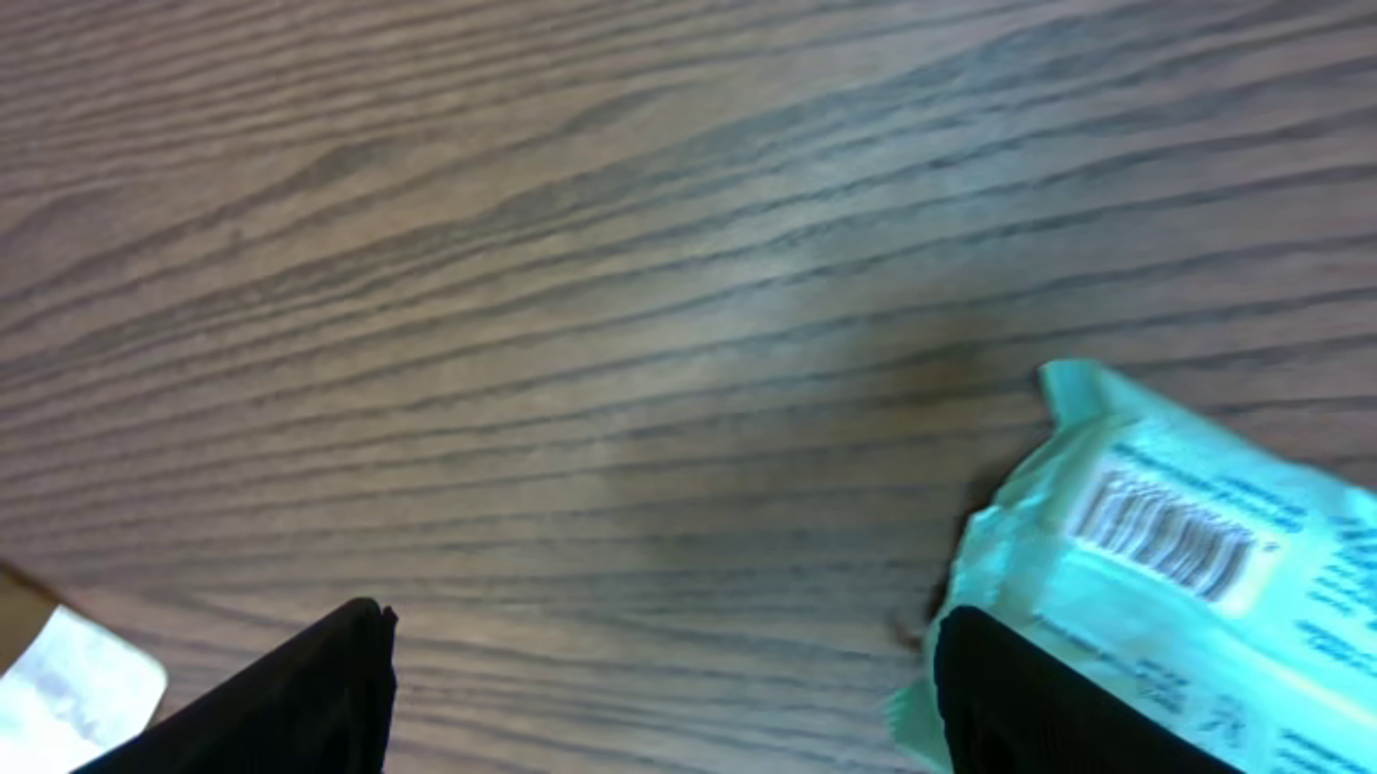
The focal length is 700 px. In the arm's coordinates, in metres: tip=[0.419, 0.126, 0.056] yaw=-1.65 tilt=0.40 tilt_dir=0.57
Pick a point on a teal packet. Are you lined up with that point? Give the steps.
Teal packet: pixel (1169, 551)
Spot straight below the gripper: (753, 510)
Gap right in the image ≈ 0.075 m
Gap up in the image ≈ 0.004 m
Image right, in the arm's axes = (cos(yaw), sin(yaw)) = (cos(-1.65), sin(-1.65)) = (-0.079, -0.997)
Image up, in the arm's axes = (-sin(yaw), cos(yaw)) = (0.997, -0.079)
Move = gap right × image right + gap up × image up = 0.075 × (-0.079, -0.997) + 0.004 × (0.997, -0.079) = (-0.002, -0.075) m
Target = tip + move = (0.419, 0.126) + (-0.002, -0.075) = (0.417, 0.051) m
Distance to move = √((-0.002)² + (-0.075)²) = 0.075 m
Lined up (within 0.02 m)? 0.075 ≥ 0.02, so no
